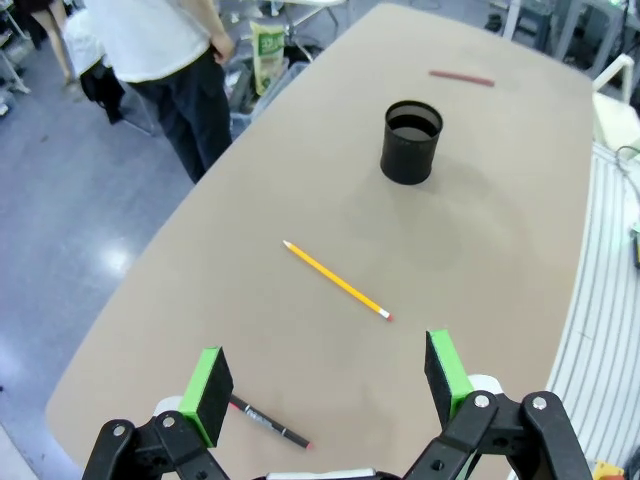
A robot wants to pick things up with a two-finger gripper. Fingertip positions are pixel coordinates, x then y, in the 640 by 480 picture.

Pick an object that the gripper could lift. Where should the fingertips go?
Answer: [[380, 148], [440, 153]]

